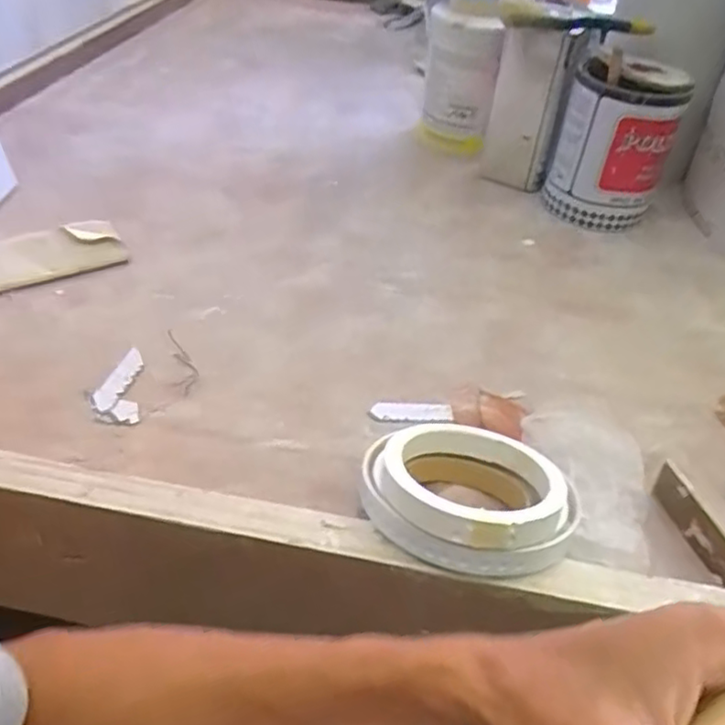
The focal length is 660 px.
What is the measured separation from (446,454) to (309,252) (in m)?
0.397

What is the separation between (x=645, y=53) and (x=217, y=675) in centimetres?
115.6

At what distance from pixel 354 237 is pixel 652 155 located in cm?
45.6

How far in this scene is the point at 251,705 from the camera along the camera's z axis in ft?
0.942

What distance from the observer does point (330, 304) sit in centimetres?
79.6

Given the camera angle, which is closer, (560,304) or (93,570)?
(93,570)

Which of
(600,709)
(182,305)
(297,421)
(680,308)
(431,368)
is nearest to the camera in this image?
(600,709)

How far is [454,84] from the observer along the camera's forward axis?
1157 mm

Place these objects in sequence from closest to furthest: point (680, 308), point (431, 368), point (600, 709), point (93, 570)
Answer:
point (600, 709), point (93, 570), point (431, 368), point (680, 308)

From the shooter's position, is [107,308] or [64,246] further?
[64,246]

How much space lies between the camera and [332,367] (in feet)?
2.295

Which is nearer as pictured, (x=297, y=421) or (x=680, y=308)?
(x=297, y=421)

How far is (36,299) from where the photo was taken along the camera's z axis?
74.8 cm

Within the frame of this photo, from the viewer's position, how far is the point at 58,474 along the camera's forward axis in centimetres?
52.1

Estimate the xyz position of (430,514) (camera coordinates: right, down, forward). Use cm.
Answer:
(4.9, 10.9, 47.0)

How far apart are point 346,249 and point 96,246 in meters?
0.322

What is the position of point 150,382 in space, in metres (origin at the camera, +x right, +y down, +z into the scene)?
(-0.213, 0.020, 0.664)

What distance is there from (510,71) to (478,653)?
3.368ft

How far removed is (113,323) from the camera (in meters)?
0.727

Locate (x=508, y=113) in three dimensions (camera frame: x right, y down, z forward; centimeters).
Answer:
(24.3, -41.5, 109.8)

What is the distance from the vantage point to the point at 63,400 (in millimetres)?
639

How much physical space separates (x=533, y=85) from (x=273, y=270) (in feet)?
1.820

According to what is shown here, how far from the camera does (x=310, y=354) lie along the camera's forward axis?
0.727m
